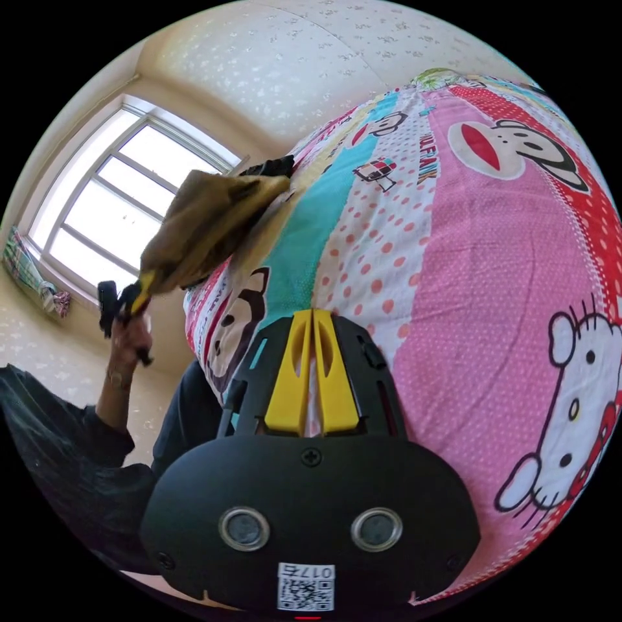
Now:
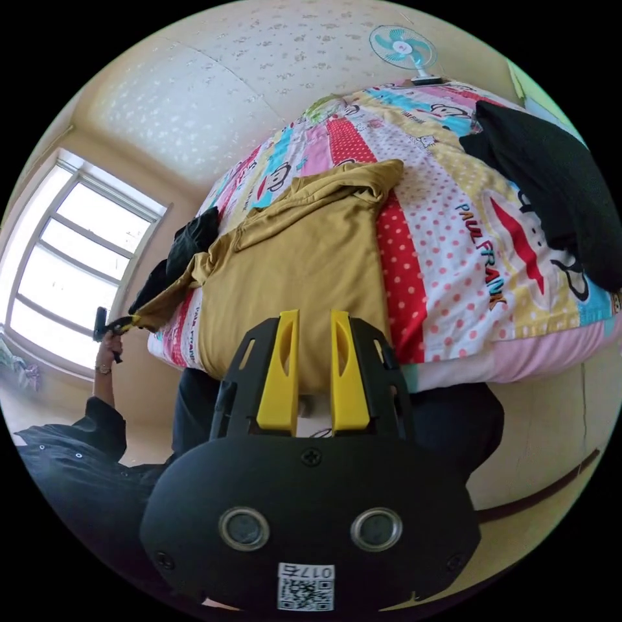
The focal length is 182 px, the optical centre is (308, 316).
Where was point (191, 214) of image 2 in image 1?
hidden
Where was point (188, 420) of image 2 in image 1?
[177, 427]
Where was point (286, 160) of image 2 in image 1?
[397, 110]
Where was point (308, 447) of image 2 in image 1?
on the gripper
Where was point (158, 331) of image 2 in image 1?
[190, 290]
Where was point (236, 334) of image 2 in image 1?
hidden
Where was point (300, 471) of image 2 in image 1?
on the gripper
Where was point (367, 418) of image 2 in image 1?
on the gripper
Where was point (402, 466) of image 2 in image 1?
on the gripper
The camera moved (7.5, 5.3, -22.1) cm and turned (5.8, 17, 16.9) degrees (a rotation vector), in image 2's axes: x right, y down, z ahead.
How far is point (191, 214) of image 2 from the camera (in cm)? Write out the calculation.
Match in image 1: hidden, so can't triangulate
Estimated depth: about 149.6 cm
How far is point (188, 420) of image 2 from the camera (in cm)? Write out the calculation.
Match in image 1: (177, 427)
Lens distortion: too large to triangulate
Estimated depth: about 39.3 cm
